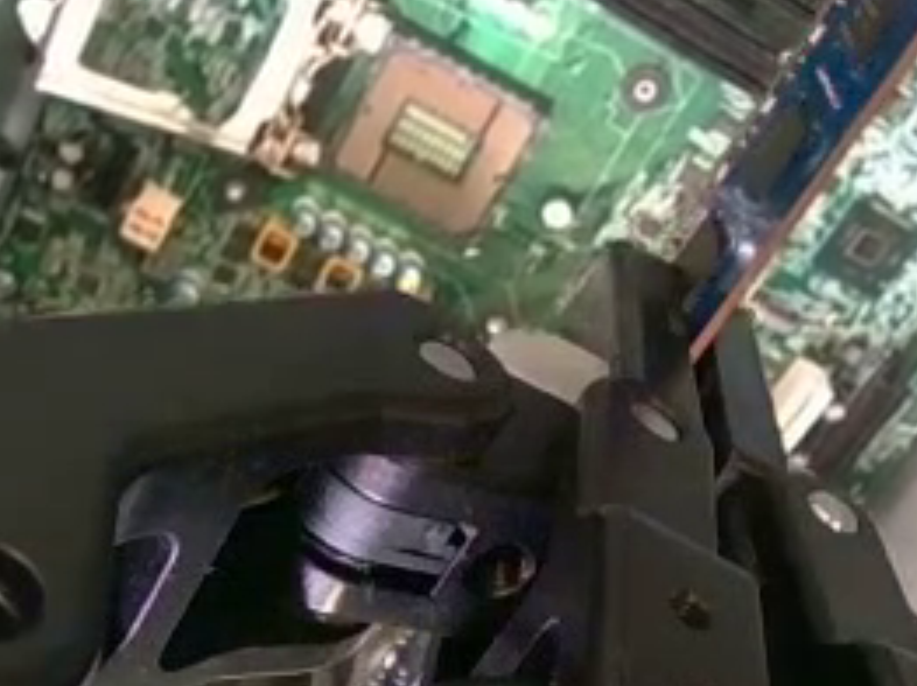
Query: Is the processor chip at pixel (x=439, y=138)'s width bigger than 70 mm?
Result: No.
